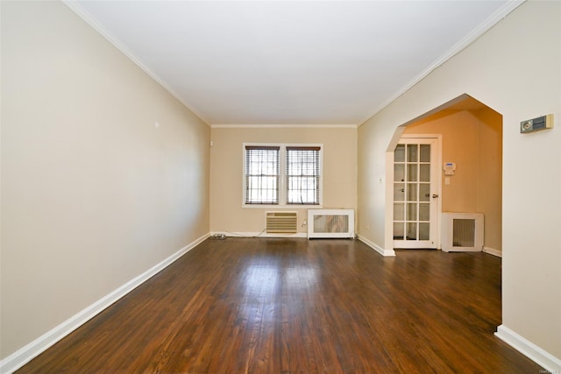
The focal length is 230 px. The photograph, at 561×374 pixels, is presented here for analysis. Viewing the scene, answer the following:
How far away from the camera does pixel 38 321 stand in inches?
65.9

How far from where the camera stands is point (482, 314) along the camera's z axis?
225 centimetres

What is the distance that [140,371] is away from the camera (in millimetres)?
1532

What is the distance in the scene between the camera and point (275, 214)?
5652 mm

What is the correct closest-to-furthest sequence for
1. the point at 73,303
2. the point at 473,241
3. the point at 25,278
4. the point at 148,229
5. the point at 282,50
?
1. the point at 25,278
2. the point at 73,303
3. the point at 282,50
4. the point at 148,229
5. the point at 473,241

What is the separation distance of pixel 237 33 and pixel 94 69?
1.37m

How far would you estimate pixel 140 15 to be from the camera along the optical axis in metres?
2.04

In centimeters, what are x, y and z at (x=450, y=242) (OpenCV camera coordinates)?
(321, 105, 443)

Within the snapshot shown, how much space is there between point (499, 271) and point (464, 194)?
171 centimetres

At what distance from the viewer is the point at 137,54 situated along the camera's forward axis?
266 centimetres

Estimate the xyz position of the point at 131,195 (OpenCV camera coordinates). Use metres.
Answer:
(-1.73, 0.10, 2.70)

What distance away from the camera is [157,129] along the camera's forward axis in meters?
3.28

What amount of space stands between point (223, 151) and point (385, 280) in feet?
14.4

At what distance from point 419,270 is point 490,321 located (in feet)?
4.43

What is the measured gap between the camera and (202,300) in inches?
98.1

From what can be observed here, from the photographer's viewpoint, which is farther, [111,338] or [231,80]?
[231,80]

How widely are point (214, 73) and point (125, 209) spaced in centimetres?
199

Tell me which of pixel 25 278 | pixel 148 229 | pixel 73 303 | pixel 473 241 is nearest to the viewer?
pixel 25 278

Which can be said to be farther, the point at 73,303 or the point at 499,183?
the point at 499,183

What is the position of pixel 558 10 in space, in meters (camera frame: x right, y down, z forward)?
(1.84, -1.17, 1.55)

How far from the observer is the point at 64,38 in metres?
1.87

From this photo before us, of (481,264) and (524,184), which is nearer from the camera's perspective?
(524,184)

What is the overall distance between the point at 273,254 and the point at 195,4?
3.66 m
